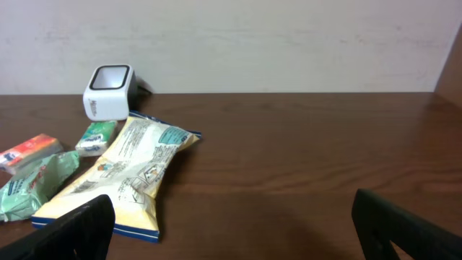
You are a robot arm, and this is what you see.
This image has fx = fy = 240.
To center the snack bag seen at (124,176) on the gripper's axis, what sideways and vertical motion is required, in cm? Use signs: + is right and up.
[-12.9, -10.1]
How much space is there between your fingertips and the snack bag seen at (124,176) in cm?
23.2
